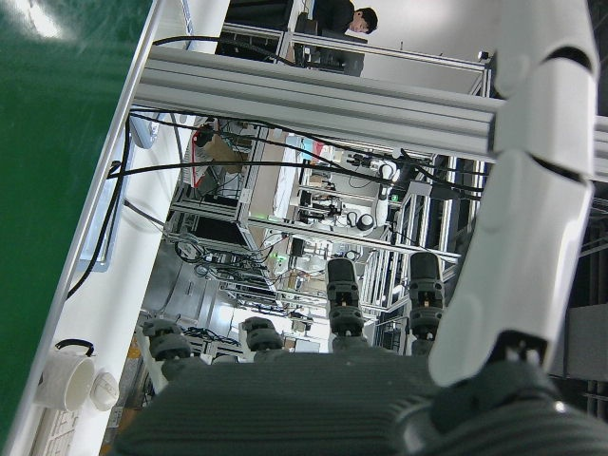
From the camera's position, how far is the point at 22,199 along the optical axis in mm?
225

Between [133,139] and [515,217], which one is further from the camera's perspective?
[133,139]

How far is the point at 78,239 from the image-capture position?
0.940ft

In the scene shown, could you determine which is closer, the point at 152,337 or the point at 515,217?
the point at 515,217

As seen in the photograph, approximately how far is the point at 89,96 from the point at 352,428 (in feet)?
0.867

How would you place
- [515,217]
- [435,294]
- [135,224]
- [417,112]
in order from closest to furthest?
[515,217]
[435,294]
[417,112]
[135,224]

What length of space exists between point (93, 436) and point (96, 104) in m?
0.970

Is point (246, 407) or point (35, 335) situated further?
point (35, 335)

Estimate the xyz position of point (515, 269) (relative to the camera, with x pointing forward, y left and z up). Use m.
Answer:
(0.080, -0.038, -0.007)

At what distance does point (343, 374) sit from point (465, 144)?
41.2 cm

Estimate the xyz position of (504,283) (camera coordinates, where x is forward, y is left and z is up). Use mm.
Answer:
(81, -37, -10)

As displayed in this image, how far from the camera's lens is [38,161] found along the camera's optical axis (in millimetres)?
233

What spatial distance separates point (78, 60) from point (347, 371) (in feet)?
0.799

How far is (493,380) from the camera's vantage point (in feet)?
0.260

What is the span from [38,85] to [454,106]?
1.249 feet

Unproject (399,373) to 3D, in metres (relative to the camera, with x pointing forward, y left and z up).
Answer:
(0.098, -0.021, -0.032)

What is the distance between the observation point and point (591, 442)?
74 mm

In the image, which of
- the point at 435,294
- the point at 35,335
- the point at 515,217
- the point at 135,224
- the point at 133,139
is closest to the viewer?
the point at 515,217

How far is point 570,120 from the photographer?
8.2 centimetres

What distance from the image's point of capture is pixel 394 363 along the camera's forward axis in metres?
0.103

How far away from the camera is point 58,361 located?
694 mm

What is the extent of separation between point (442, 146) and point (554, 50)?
39.2cm

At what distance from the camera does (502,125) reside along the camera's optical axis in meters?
0.091
